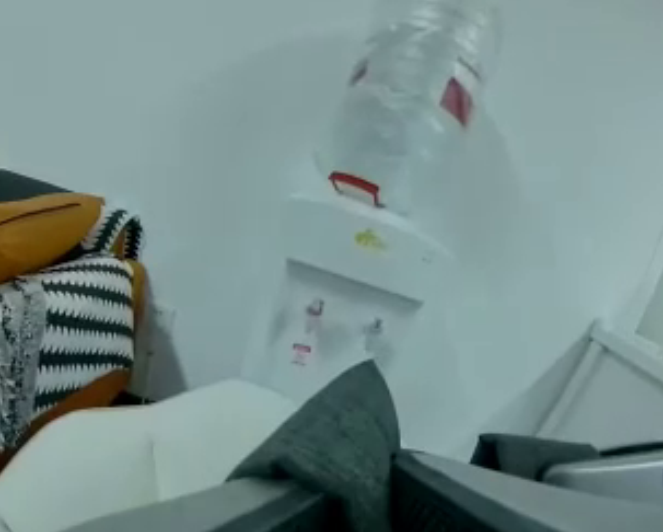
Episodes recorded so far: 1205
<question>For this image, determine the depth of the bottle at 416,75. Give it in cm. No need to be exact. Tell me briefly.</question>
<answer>Depth: 51 centimetres.</answer>
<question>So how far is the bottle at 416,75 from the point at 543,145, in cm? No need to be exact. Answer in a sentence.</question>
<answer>I'd say 53 centimetres.</answer>
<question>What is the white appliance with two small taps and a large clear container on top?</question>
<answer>A water dispenser</answer>
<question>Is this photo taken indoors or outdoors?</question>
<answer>Indoors</answer>
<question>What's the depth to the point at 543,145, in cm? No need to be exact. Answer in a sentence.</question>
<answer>The point at 543,145 sits about 80 centimetres away.</answer>
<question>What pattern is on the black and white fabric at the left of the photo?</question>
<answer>It has jagged, zigzag-edged stripes in black and white.</answer>
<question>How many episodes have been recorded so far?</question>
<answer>1205 episodes</answer>
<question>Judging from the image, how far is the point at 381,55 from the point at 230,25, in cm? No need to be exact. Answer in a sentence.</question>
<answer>The distance is about 47 centimetres.</answer>
